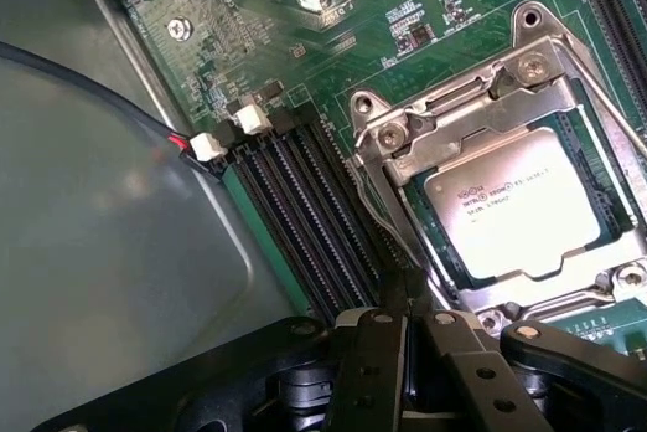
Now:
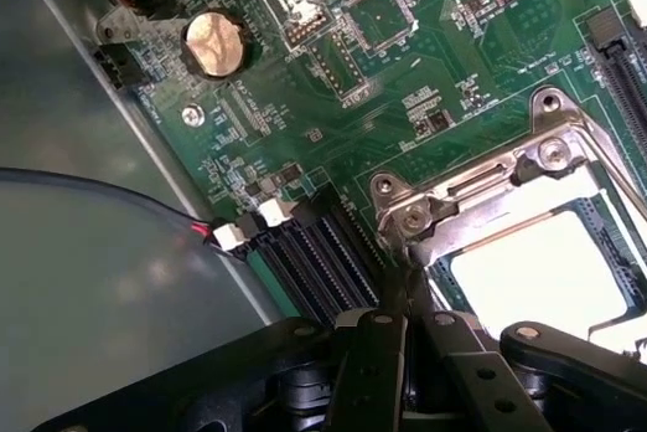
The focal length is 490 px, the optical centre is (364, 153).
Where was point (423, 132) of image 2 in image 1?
[405, 47]
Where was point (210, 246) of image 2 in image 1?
[186, 159]
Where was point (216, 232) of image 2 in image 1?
[192, 141]
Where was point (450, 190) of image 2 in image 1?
[428, 104]
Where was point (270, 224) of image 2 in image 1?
[247, 131]
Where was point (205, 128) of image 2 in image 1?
[190, 42]
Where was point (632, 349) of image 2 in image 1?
[605, 279]
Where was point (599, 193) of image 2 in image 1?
[576, 108]
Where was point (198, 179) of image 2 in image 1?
[181, 96]
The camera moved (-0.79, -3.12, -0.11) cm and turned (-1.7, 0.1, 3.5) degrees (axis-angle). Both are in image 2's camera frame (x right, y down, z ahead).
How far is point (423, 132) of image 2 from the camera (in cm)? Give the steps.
Match in image 1: (405, 47)
Lens distortion: small
Without the rotation = (405, 47) rotated by (1.7, -0.1, -3.5) degrees = (397, 29)
Disparity in y = 29 − 132 = -103 px
Pixels from centre = 29 − 153 = -124 px
Depth = (focal length × move down − pixels from centre × move ahead) ÷ disparity = (490 × (-3.12) − (-124) × (-0.11)) ÷ (-103) = (-1528.8 − 13.64) ÷ (-103) = -1542.44 ÷ (-103) = 15.0 cm
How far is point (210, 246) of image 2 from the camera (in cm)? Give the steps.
Match in image 1: (186, 159)
Lens distortion: small
Without the rotation = (186, 159) rotated by (1.7, -0.1, -3.5) degrees = (185, 155)
Disparity in y = 155 − 246 = -91 px
Pixels from centre = 155 − 153 = 2 px
Depth = (focal length × move down − pixels from centre × move ahead) ÷ disparity = (490 × (-3.12) − 2 × (-0.11)) ÷ (-91) = (-1528.8 − (-0.22)) ÷ (-91) = -1528.58 ÷ (-91) = 16.8 cm
